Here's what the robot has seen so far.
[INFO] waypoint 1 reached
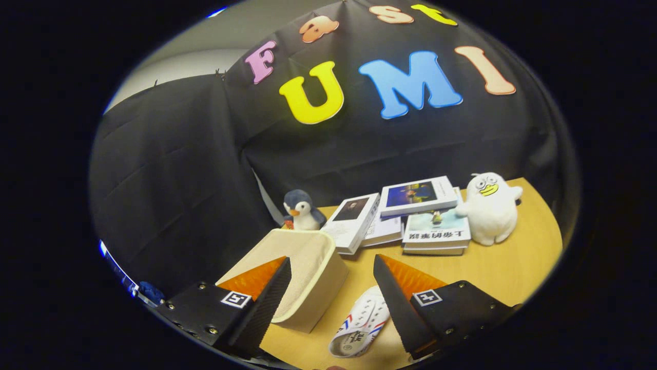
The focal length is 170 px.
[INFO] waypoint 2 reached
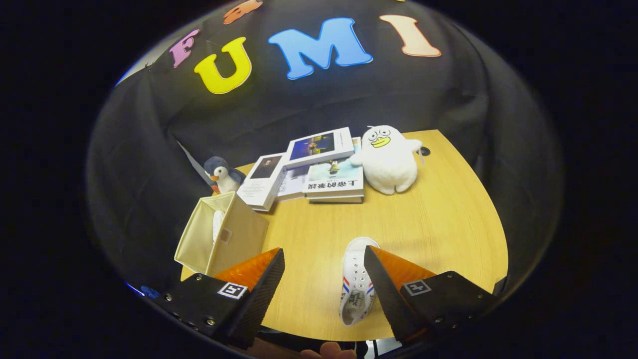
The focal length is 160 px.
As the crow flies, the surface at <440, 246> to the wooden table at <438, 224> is seven centimetres.
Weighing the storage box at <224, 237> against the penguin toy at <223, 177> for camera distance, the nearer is the storage box.
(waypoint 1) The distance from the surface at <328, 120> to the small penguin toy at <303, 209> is forty-nine centimetres.
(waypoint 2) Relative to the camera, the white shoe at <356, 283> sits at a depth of twenty-five centimetres.
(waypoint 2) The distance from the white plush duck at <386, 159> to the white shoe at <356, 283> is thirty-two centimetres.
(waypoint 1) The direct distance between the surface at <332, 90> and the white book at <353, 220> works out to sixty-five centimetres.
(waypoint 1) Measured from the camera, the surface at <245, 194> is one hundred nine centimetres away.
